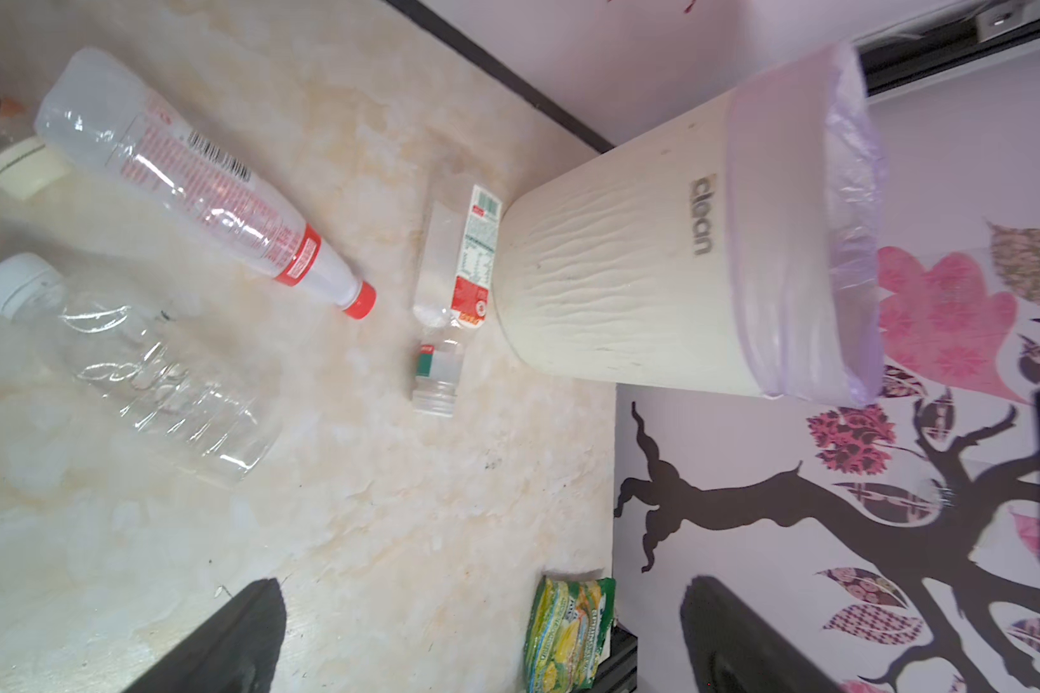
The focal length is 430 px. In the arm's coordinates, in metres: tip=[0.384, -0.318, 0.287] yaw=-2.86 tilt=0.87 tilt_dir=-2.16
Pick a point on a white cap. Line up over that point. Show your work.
White cap: pixel (22, 276)
Spot straight below the gripper: (207, 458)
Error right in the picture ≈ -0.089 m
Error up in the picture ≈ 0.099 m
Picture right, in the arm's axes = (cos(yaw), sin(yaw)) = (cos(-2.86), sin(-2.86)) = (-0.961, -0.278)
Picture up, in the arm's axes = (-sin(yaw), cos(yaw)) = (0.278, -0.961)
Move = error right * picture right + error up * picture up = -0.089 * (-0.961, -0.278) + 0.099 * (0.278, -0.961) = (0.113, -0.070) m
New position = tip + move = (0.384, -0.318) + (0.113, -0.070) = (0.497, -0.388) m
Distance to move = sqrt(0.113^2 + (-0.070)^2) = 0.133 m
Lined up to begin with (within 0.02 m)? 0.133 >= 0.02, so no
